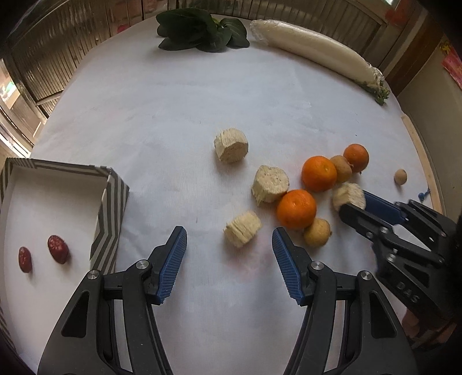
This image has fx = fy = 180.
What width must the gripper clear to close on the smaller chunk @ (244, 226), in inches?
0.7

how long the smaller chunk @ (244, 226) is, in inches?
1.0

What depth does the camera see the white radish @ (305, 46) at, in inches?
9.0

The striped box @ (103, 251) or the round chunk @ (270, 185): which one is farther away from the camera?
round chunk

